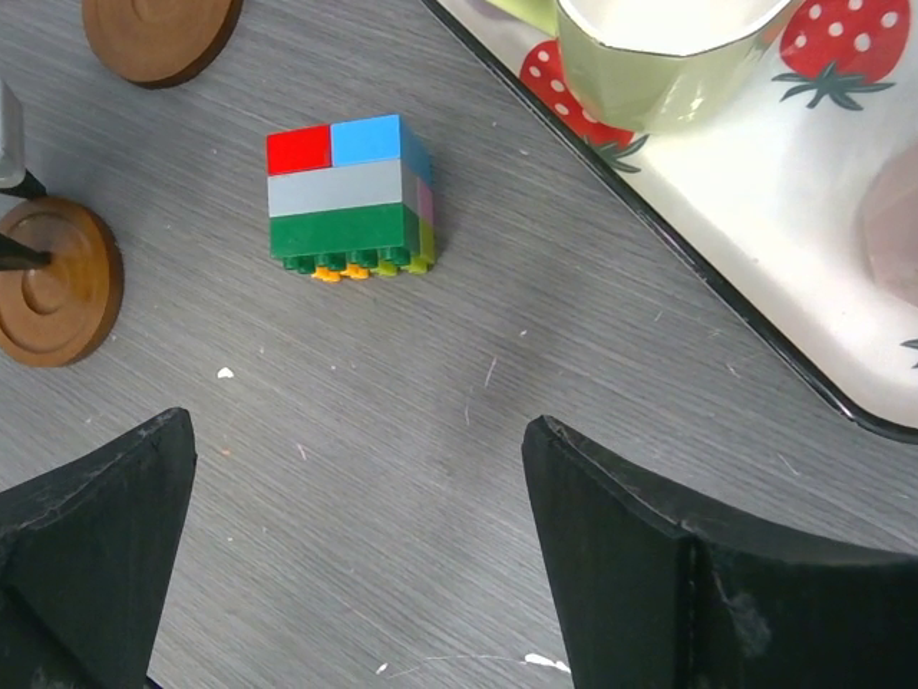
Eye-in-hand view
Measured sideways from the fingers, the position of the darker coaster at pixel (49, 307) is 20.1 centimeters left.
Distance from the fingertips to the multicoloured block toy at pixel (349, 171): 15.8 centimeters.
Depth-wise, along the approach, the darker coaster at pixel (49, 307) lies in front of the fingers by 19.4 centimeters.
